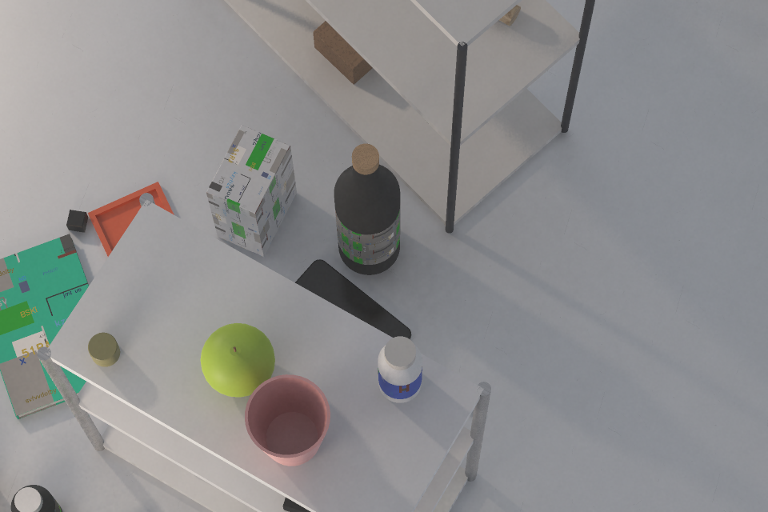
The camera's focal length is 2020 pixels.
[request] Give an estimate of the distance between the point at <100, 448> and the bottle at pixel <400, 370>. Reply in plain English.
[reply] About 0.60 m, straight-line.
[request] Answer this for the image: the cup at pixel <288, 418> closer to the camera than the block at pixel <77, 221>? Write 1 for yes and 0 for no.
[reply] 1
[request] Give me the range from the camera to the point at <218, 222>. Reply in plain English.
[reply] The depth is 2.44 m.
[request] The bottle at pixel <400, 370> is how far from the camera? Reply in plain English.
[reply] Close to 1.92 m.
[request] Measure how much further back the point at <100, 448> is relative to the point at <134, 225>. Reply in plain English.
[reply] Approximately 0.32 m.
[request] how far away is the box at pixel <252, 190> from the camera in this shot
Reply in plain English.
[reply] Roughly 2.35 m.
